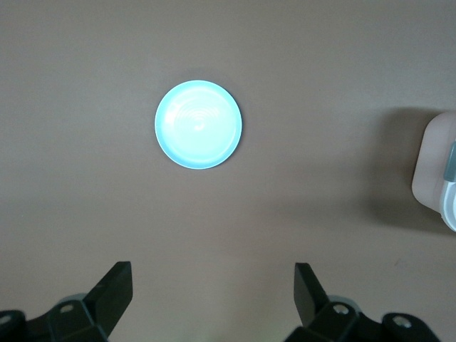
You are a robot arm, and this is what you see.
* **width of the blue plate:** 18.4 centimeters
* **camera depth of the blue plate:** 59.3 centimeters
